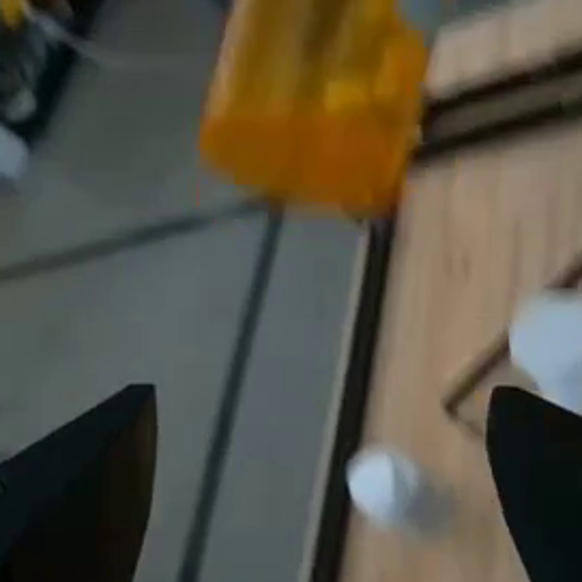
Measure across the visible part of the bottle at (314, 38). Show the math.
True span: about 3.4 cm
Edges: (230, 16), (425, 69)
Span in the image = sqrt((425 - 230)^2 + (69 - 16)^2) = 202 px
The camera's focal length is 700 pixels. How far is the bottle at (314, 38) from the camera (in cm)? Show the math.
Depth = focal length * true span / span in the image = 700 * 3.4 / 202 = 11.8 cm
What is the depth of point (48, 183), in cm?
370.2
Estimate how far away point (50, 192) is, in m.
3.635
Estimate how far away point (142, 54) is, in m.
3.686
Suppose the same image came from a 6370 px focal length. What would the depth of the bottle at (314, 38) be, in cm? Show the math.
Depth = focal length * true span / span in the image = 6370 * 3.4 / 202 = 107.2 cm
